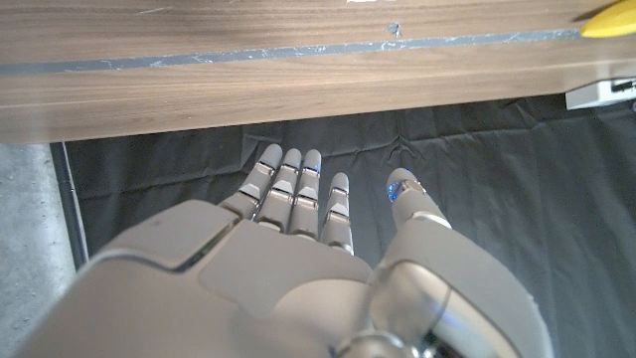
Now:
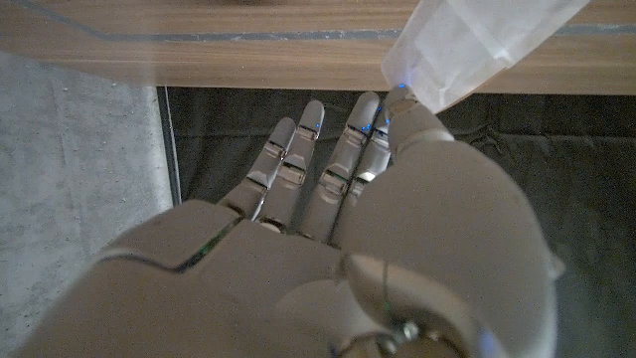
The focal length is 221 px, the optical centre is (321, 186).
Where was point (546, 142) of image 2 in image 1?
[443, 142]
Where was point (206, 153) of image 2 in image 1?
[125, 212]
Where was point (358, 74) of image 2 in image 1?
[285, 99]
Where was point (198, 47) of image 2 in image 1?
[109, 78]
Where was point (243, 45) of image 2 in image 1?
[164, 72]
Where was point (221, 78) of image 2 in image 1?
[139, 119]
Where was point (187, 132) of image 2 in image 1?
[97, 192]
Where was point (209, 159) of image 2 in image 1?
[129, 218]
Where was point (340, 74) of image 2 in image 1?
[269, 101]
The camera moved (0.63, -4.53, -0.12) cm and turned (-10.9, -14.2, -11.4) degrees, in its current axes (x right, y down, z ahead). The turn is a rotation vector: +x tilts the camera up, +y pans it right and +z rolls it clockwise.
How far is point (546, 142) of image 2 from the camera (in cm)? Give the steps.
Match in image 1: (443, 142)
Lens distortion: small
With the camera's turn undone = (443, 142) rotated by (10.9, 14.2, 11.4) degrees = (551, 121)
Parallax in y = 121 - 142 = -21 px
Pixels from centre = 121 - 186 = -65 px
Depth = (focal length × move down - pixels from centre × move ahead) / parallax = (221 × (-4.53) - (-65) × (-0.12)) / (-21) = (-1001.13 - 7.8) / (-21) = -1008.93 / (-21) = 48.0 cm
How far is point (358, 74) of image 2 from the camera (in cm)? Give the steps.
Match in image 1: (285, 99)
Lens distortion: small, but non-square pixels can throw off triangulation
Estimated depth ≈ 34.9 cm
